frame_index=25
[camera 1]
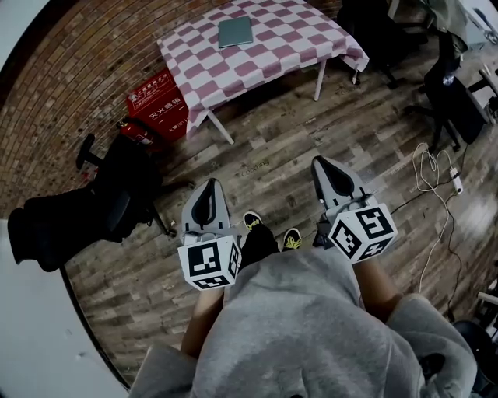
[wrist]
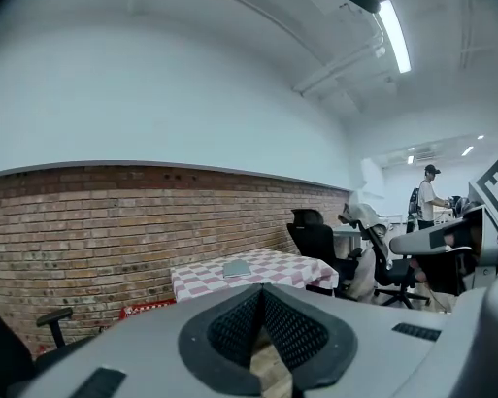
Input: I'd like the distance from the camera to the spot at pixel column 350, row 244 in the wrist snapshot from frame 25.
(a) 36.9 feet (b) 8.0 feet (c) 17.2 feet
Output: (b) 8.0 feet
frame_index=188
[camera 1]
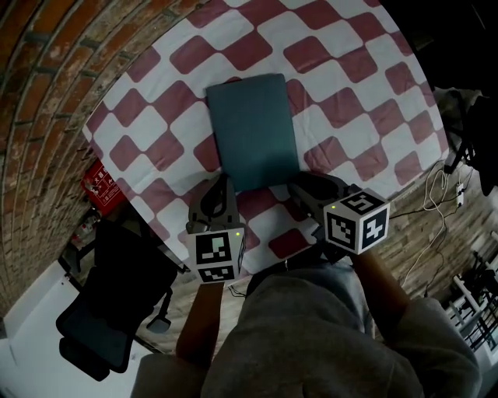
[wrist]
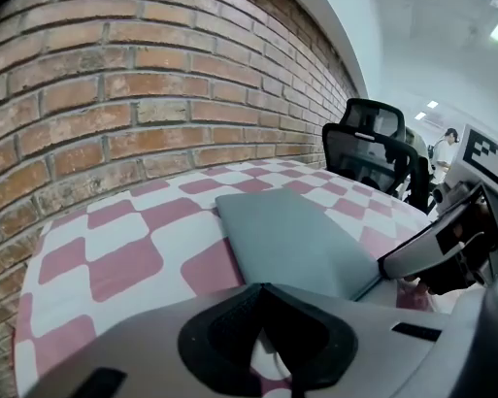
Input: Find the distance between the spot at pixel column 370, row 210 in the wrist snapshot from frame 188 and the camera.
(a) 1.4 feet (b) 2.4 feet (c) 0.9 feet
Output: (c) 0.9 feet
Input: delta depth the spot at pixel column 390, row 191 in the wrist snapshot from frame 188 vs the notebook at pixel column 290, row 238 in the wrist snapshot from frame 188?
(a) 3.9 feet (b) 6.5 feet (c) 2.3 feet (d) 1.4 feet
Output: (d) 1.4 feet
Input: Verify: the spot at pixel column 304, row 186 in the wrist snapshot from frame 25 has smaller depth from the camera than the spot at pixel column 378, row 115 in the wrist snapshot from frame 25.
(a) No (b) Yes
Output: (b) Yes
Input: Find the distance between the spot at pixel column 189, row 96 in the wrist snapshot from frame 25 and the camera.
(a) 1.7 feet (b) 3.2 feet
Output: (b) 3.2 feet
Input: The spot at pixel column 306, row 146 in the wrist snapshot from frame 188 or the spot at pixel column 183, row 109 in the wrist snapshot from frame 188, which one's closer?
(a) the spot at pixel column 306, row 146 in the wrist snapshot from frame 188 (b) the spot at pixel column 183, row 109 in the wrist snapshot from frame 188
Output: (b) the spot at pixel column 183, row 109 in the wrist snapshot from frame 188
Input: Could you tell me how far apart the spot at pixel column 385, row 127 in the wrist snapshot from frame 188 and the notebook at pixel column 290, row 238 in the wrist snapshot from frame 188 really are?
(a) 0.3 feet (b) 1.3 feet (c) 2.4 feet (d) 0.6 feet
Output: (c) 2.4 feet
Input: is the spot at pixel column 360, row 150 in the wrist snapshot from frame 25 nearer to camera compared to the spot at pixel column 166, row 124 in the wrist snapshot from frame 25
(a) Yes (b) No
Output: (b) No
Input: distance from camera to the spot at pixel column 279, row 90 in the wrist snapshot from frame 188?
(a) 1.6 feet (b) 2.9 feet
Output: (a) 1.6 feet
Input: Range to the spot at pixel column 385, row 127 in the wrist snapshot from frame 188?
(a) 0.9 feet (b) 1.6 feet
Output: (b) 1.6 feet
